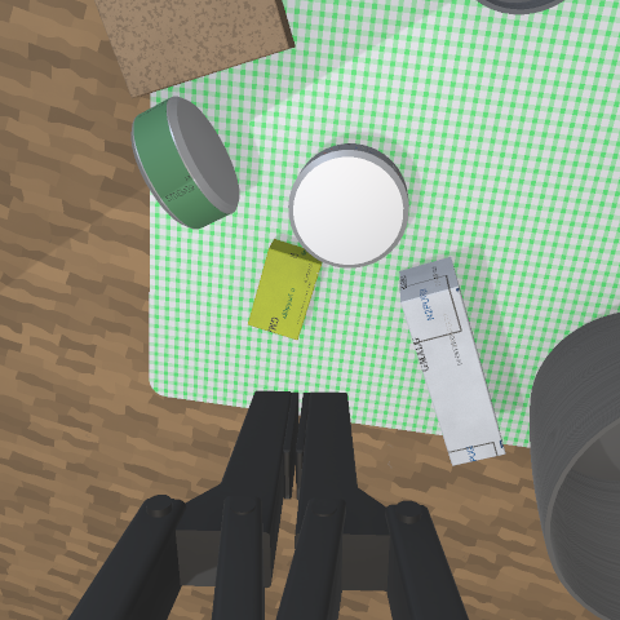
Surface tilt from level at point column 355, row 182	0°
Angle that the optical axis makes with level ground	66°
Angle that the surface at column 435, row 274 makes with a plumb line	0°
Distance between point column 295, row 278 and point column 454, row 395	5.7 inches
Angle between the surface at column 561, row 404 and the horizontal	84°
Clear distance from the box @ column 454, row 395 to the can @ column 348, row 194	0.9 inches
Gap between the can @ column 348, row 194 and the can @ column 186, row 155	1.4 inches
